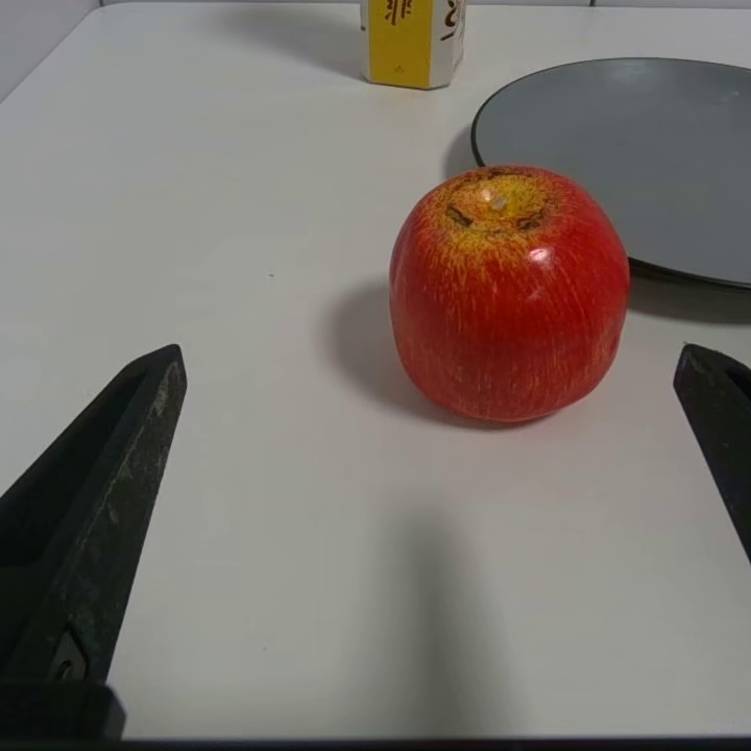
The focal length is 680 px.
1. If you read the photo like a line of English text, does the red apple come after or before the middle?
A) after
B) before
A)
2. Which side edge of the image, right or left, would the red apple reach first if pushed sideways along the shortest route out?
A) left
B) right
B)
